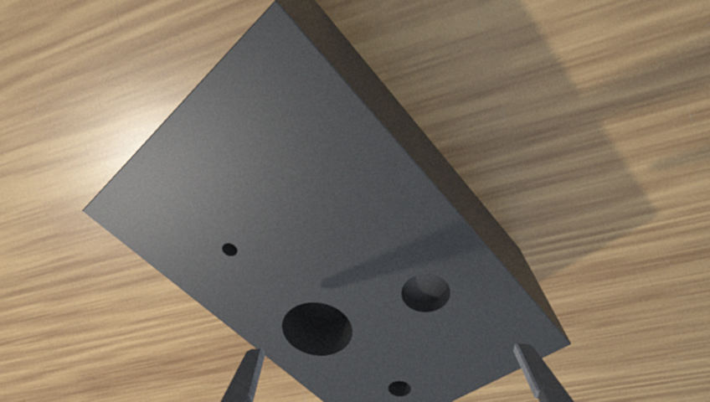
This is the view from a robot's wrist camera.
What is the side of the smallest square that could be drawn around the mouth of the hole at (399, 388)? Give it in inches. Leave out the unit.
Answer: 0.5
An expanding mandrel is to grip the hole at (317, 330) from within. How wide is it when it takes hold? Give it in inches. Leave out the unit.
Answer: 1.3
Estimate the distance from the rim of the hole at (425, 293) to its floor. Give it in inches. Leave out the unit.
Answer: 0.3
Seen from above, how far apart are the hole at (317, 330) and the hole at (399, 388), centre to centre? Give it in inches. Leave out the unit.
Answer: 2.2
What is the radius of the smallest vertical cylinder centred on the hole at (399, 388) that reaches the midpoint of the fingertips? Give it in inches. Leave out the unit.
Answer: 2.2
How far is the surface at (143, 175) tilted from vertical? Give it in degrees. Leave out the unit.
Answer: 90
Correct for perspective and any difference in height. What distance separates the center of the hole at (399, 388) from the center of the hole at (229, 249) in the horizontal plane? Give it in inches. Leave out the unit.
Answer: 4.4
